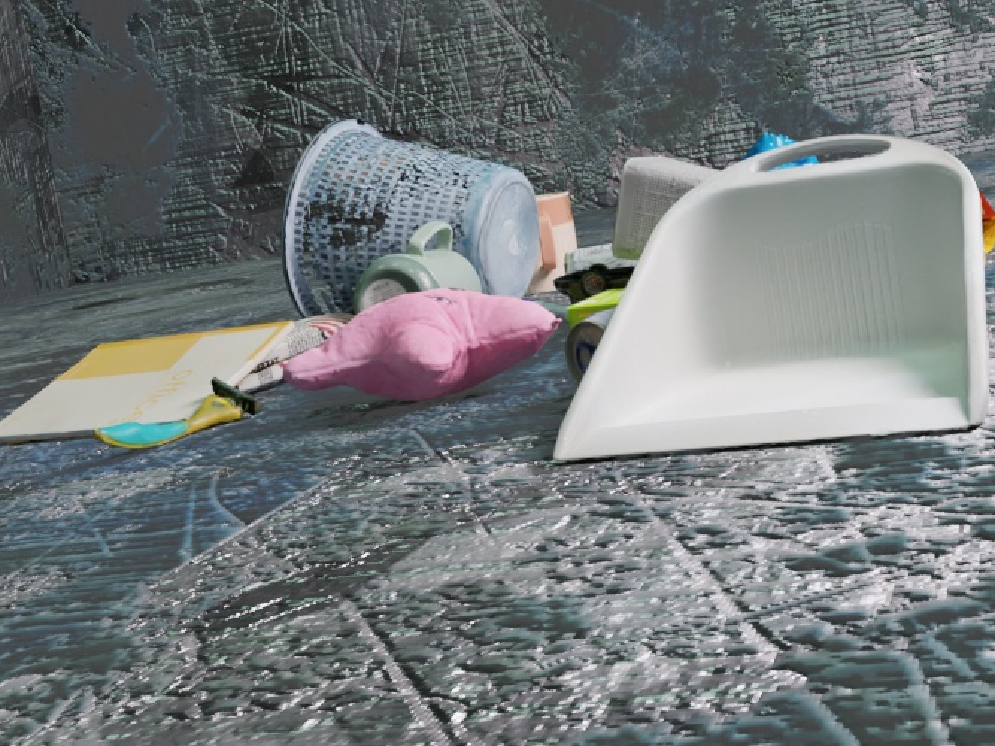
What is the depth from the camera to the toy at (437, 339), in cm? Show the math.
Opposite edges: (283, 365), (557, 326)
Physical span across the line of sight ≈ 19.4 cm
Span in pixels = sqrt((557 - 283)^2 + (365 - 326)^2) = 277 px
Focal length ≈ 1370 px
Depth = focal length * physical span / span in pixels = 1370 * 19.4 / 277 = 95.9 cm
